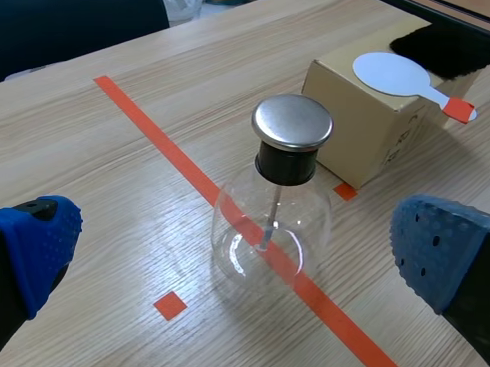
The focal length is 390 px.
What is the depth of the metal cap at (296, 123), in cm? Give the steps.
Physical span ≈ 4.7 cm
Endpoints: (252, 123), (332, 123)
Span in the image = 332 - 252 = 80 px
Depth = focal length × physical span / span in the image = 390 × 4.7 / 80 = 22.9 cm
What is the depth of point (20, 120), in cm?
44.9
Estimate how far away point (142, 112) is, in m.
0.463
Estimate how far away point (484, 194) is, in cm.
40.3
